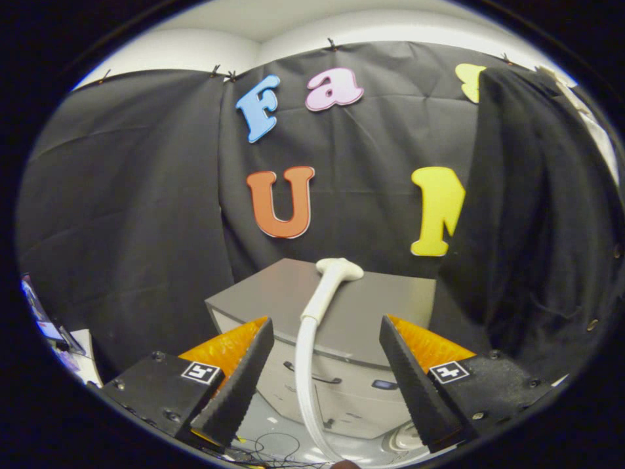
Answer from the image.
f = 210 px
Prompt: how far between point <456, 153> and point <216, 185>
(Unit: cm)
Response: It's about 88.5 cm.

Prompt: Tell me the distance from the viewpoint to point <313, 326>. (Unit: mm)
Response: Roughly 273 mm.

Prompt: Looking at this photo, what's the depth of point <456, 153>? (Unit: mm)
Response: It's about 471 mm away.

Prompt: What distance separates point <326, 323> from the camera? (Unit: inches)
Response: 11.7 in.

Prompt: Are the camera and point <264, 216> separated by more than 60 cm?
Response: Yes

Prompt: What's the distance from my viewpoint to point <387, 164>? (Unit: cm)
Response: Estimated at 57.4 cm.

